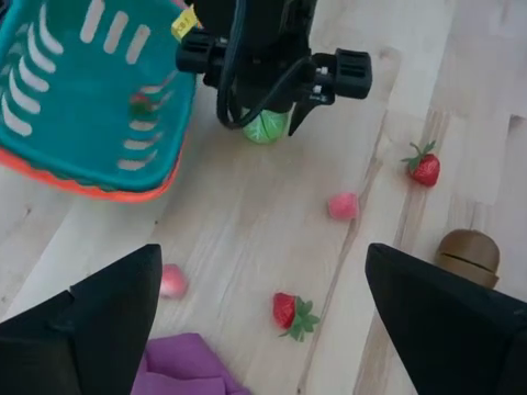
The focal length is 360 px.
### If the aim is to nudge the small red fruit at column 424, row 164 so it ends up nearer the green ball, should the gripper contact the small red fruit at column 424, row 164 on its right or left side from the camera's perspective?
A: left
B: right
B

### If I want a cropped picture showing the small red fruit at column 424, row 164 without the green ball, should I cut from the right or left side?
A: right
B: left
B

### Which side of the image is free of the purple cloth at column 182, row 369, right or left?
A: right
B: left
A

